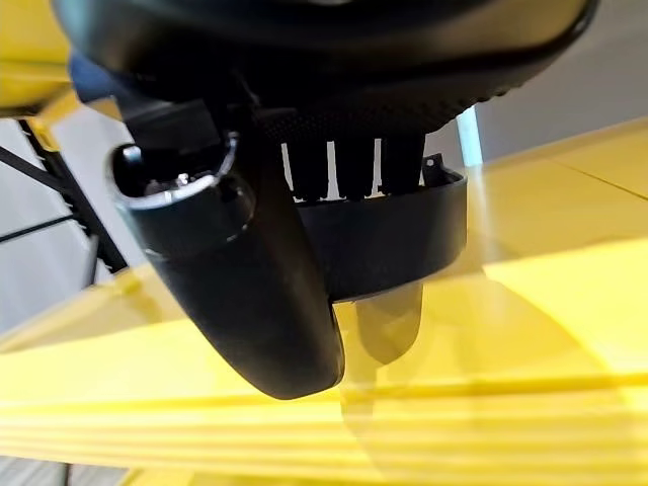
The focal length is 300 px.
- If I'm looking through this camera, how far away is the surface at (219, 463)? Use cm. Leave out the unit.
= 16.5
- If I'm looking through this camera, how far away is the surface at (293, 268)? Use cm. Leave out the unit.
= 6.4
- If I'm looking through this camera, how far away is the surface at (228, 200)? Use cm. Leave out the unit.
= 5.1
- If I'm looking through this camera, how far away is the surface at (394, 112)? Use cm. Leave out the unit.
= 6.1
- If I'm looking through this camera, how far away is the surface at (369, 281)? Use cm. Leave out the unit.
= 9.8
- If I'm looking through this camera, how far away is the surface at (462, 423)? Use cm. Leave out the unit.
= 12.2
